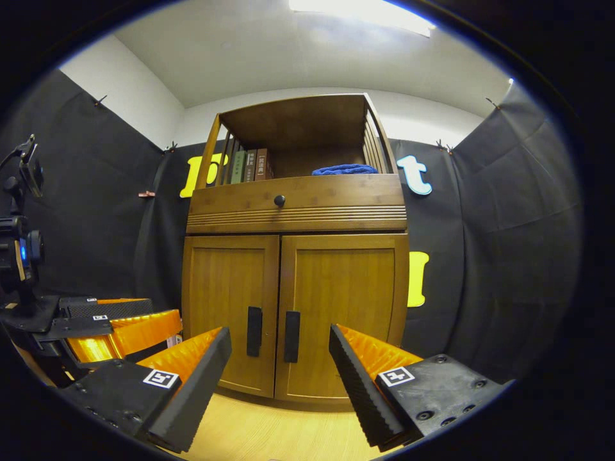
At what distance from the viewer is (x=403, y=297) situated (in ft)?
1.247

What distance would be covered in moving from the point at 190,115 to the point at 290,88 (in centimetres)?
115.2

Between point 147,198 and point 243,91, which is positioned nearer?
point 147,198

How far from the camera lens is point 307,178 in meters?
0.488

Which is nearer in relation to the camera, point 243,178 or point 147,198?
point 243,178

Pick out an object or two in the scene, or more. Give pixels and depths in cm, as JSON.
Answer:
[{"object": "blue cloth", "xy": [344, 169], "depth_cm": 56.8}, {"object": "drawer knob", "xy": [279, 202], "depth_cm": 45.9}]

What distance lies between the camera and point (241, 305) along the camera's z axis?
434 millimetres

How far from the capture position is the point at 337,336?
5.07 inches

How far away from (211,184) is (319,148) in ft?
2.237

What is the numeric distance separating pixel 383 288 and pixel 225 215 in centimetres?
42.0

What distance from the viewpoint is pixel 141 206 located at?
0.922 meters

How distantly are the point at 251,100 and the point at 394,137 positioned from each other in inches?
56.93

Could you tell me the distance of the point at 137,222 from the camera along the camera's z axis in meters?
0.878

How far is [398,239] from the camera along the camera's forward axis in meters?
0.411

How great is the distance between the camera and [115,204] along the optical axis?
715 millimetres

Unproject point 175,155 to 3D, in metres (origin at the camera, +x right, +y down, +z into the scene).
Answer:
(-0.874, -0.594, 1.107)

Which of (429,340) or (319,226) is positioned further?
(429,340)

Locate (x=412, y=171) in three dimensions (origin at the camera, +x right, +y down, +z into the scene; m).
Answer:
(0.621, -0.385, 1.041)
